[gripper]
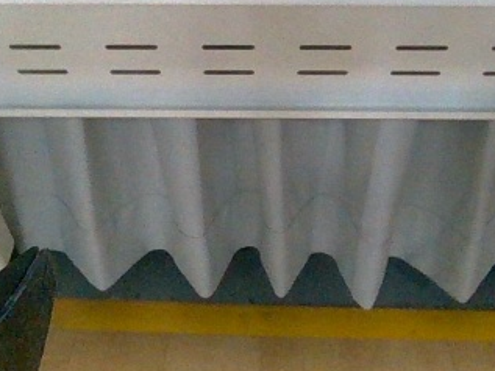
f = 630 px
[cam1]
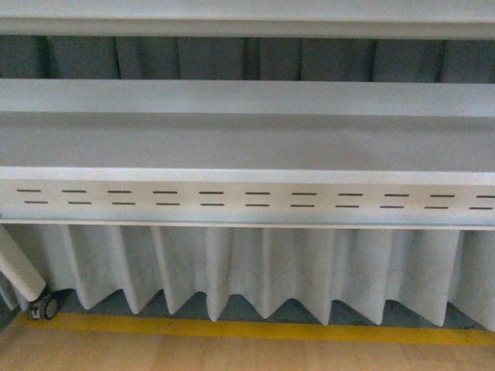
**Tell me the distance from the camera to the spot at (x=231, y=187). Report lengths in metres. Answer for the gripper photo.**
about 0.729 m

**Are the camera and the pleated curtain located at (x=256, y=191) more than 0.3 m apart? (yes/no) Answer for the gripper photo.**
yes

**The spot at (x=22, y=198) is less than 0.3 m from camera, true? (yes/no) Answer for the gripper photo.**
no

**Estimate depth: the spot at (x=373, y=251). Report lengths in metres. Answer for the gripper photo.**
about 0.732 m

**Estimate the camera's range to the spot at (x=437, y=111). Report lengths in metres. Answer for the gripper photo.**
about 0.549 m

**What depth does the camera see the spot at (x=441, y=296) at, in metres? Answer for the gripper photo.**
about 0.848 m

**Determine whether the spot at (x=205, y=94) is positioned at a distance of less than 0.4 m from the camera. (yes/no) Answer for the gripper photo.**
no

